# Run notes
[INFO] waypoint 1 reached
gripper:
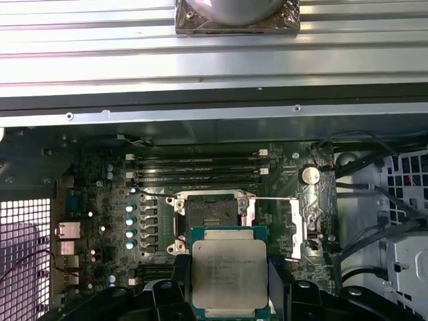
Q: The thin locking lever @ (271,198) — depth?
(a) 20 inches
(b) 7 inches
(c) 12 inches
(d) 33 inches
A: c
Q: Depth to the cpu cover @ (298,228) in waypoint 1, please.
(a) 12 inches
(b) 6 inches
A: a
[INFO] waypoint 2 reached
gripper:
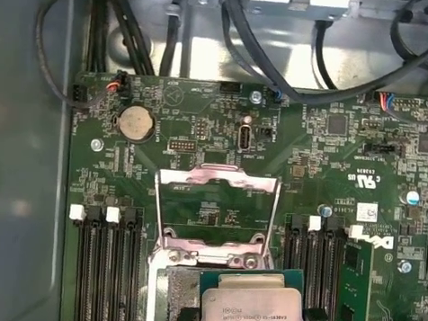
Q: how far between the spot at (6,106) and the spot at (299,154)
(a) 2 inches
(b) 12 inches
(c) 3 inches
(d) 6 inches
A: d
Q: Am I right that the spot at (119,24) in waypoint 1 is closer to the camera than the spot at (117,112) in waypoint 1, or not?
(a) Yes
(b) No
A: b
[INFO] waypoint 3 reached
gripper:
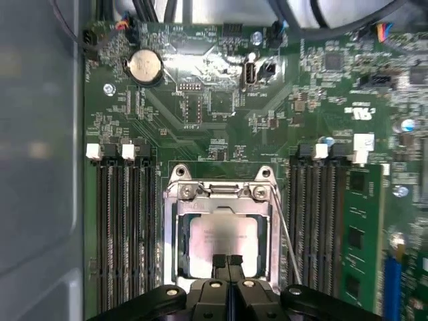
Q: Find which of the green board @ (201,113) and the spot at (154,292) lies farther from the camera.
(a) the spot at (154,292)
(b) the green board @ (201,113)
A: b
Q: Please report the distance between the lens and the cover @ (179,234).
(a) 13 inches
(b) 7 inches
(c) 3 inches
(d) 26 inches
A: b
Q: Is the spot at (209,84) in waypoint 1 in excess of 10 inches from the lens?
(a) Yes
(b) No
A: a
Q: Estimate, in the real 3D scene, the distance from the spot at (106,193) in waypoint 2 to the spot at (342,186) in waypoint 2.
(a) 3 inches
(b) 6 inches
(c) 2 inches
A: b
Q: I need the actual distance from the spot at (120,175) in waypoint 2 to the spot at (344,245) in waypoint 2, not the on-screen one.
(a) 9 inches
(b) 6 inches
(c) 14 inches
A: b
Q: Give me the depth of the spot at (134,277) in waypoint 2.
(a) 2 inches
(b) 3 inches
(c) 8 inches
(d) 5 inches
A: c
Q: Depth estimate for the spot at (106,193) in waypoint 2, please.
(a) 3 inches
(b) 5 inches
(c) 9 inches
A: c
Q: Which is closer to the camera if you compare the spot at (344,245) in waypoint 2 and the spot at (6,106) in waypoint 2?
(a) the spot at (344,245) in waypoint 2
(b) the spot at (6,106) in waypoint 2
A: b
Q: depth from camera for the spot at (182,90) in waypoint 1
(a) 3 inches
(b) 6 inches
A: b
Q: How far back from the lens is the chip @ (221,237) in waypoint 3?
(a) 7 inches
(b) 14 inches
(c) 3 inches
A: a
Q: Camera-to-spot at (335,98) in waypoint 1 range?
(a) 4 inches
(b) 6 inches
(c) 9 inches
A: b
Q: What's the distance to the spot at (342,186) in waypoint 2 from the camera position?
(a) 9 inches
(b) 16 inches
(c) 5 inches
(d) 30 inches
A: a
